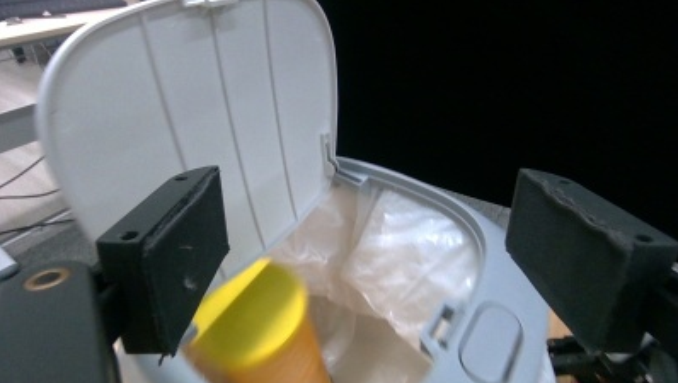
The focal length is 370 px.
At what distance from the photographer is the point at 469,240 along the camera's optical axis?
22.6 centimetres

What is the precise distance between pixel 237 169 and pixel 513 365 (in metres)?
0.16

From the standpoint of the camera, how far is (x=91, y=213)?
0.481 feet

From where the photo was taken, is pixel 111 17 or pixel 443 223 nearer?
pixel 111 17

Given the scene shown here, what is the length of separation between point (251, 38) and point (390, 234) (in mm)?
159

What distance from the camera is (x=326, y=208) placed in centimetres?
29.2

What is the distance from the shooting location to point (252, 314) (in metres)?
0.22

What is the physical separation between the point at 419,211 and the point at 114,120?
184 mm

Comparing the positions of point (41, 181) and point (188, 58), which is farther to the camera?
point (41, 181)

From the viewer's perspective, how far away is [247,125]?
20.1 centimetres

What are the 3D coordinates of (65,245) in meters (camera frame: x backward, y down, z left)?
(-1.362, 0.202, 1.013)

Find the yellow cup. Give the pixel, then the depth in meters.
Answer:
(261, 336), 0.210 meters

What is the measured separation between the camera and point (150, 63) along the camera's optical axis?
0.15 m

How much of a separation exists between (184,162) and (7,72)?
131.50 inches

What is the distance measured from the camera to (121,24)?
0.448 feet

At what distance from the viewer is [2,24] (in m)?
1.09

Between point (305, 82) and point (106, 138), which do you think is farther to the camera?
point (305, 82)

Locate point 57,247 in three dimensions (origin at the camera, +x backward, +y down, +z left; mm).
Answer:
(-1350, 206, 1035)
